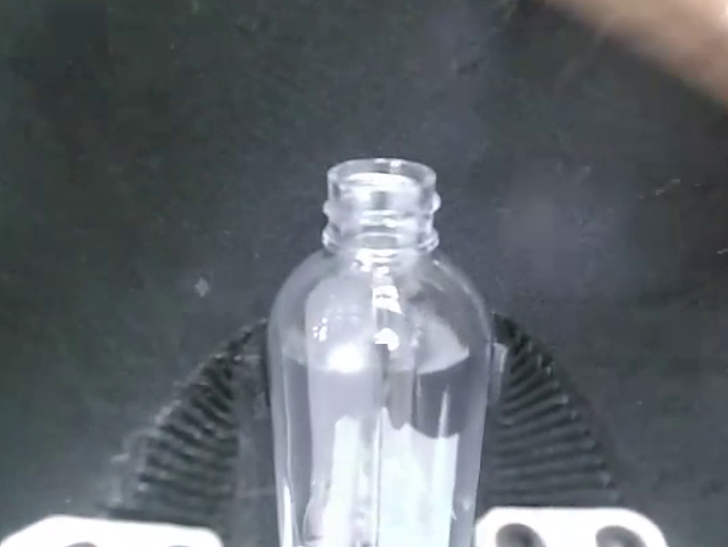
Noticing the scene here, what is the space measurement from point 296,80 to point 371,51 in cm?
1.7

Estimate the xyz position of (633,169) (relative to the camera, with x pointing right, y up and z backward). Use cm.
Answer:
(5.9, 2.3, -13.1)

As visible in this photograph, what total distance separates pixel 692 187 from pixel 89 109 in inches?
5.22

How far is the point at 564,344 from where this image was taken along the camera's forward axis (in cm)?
14.7

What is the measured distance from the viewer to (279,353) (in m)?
0.12

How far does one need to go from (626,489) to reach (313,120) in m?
0.09

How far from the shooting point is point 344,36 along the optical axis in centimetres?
12.3

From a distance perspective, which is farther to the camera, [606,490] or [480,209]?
[480,209]

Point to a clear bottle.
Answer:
(381, 388)

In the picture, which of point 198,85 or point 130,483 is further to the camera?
point 198,85

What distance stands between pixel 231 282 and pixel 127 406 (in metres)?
0.04

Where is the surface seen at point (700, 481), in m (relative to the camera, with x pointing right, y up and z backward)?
(0.090, -0.055, -0.161)

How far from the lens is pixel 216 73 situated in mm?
126

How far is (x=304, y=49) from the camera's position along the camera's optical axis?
0.12 meters

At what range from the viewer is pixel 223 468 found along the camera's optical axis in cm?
9.3

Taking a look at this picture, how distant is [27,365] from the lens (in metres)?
0.15

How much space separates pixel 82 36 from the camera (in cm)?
12.4
